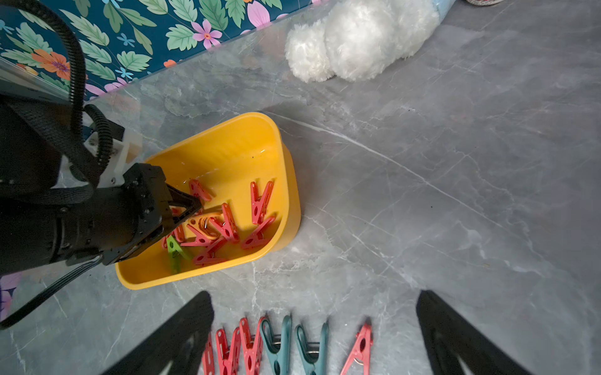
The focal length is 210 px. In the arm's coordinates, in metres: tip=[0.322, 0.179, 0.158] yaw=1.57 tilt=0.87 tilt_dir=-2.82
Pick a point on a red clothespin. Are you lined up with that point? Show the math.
Red clothespin: pixel (360, 354)
Going straight down, the gripper lands at: (358, 280)
Gap right in the picture ≈ -0.002 m
Gap up in the picture ≈ -0.061 m
Picture right, in the arm's axes = (cos(yaw), sin(yaw)) = (cos(1.57), sin(1.57)) = (0.001, 1.000)
Picture up, in the arm's axes = (-sin(yaw), cos(yaw)) = (-1.000, 0.001)
Move = gap right × picture right + gap up × picture up = -0.002 × (0.001, 1.000) + (-0.061) × (-1.000, 0.001) = (0.061, -0.002) m
New position = tip + move = (0.322, 0.179) + (0.061, -0.002) = (0.383, 0.177) m
Length of the move = √(0.061² + (-0.002)²) = 0.061 m
Lined up (within 0.02 m)? 0.061 ≥ 0.02, so no
